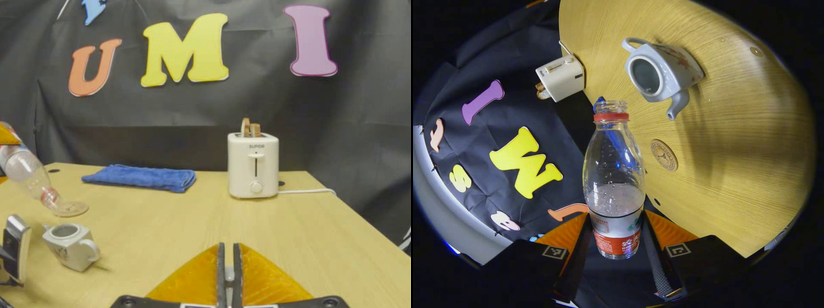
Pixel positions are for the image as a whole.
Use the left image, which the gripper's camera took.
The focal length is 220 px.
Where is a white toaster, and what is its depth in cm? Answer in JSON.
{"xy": [253, 164], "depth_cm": 49.8}
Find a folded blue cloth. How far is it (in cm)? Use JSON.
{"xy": [140, 177], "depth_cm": 60.5}
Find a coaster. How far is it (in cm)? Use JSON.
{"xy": [69, 209], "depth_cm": 36.7}
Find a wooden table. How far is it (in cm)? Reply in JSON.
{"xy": [272, 239], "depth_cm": 31.7}
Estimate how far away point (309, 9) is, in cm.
55.8
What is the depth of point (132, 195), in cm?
51.3
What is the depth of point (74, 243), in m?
0.188
